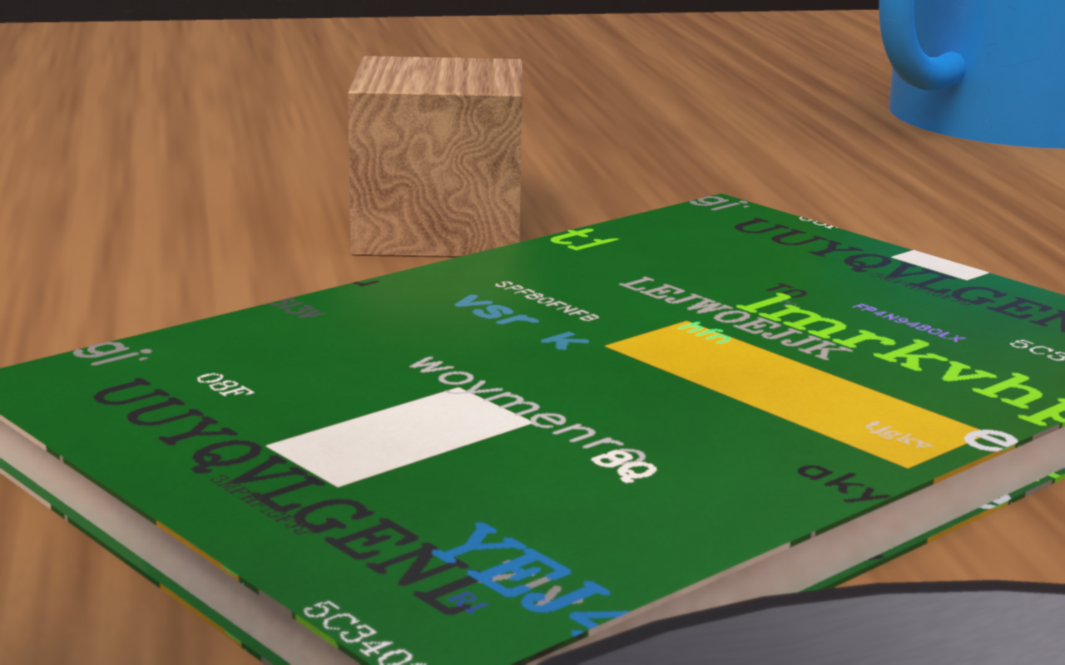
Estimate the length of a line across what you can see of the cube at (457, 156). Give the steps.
True size ≈ 4.0 cm
Edge pixels: (348, 155), (520, 158)
Size in the image = √((520 - 348)² + (158 - 155)²) = 172 px
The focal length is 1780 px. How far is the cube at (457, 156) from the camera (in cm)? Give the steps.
Depth = focal length × true size / size in the image = 1780 × 4.0 / 172 = 41.4 cm
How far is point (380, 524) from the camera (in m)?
0.27
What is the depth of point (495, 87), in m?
0.42
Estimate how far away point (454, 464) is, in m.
0.29
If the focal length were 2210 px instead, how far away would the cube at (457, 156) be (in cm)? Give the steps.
Depth = focal length × true size / size in the image = 2210 × 4.0 / 172 = 51.4 cm
